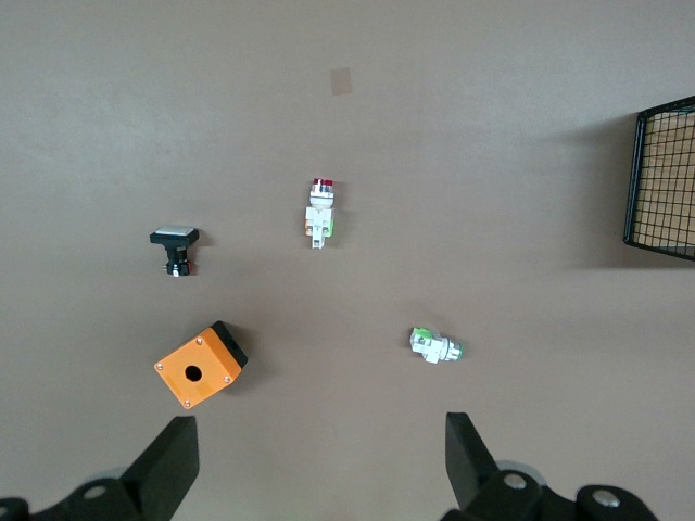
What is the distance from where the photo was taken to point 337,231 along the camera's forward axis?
21.20 inches

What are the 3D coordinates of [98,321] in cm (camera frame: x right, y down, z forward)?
(-35.4, 7.9, 58.6)

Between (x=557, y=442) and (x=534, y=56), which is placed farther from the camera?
(x=557, y=442)

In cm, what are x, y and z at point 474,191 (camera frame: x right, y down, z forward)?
(15.2, -9.1, 51.8)

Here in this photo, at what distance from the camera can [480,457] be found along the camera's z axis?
0.385ft

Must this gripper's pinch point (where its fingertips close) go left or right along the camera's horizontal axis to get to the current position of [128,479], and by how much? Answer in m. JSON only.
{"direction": "left", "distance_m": 0.050}

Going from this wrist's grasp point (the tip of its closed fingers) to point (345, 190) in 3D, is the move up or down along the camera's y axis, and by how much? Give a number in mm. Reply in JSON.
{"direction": "up", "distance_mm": 156}

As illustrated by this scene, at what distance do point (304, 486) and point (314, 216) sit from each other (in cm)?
40.4

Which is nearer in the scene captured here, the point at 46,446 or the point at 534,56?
the point at 534,56

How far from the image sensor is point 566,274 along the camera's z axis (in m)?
0.531

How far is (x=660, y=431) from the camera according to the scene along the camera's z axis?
0.565 m

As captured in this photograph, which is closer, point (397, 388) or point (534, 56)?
point (534, 56)

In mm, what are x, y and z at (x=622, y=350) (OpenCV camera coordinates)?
(356, 111, 546)

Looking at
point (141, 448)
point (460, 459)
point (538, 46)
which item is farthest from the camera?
point (141, 448)

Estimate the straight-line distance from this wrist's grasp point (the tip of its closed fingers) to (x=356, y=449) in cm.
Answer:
48.2

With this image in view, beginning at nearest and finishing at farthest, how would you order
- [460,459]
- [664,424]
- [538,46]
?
[460,459], [538,46], [664,424]

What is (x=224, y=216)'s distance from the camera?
0.544 metres

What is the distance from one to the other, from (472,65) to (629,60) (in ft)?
0.579

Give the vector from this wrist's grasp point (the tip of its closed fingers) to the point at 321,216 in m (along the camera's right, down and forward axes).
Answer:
(-0.024, -0.120, 0.340)

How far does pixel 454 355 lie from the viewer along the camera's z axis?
532 mm

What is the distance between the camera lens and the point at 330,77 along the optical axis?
1.643ft

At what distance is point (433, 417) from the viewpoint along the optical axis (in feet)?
1.913

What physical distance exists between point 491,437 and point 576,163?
380 mm

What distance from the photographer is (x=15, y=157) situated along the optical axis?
545mm

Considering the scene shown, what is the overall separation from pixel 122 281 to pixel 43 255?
0.113 metres

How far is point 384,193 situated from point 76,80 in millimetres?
410

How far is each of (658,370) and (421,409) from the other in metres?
0.314
